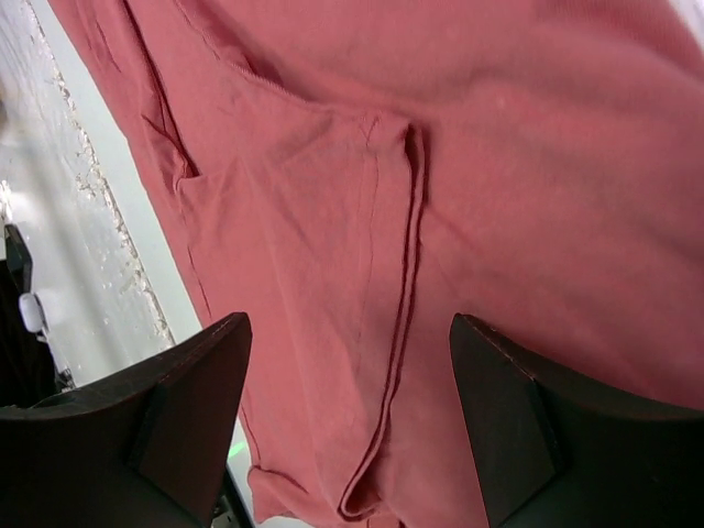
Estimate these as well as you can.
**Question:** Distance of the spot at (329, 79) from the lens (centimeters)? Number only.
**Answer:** 16.2

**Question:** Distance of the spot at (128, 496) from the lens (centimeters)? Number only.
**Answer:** 7.1

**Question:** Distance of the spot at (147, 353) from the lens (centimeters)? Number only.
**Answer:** 40.4

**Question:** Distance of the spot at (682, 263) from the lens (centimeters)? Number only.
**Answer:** 10.2

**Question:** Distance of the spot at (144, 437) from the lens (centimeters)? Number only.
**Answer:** 7.6

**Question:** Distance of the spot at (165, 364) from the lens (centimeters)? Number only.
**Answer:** 9.6

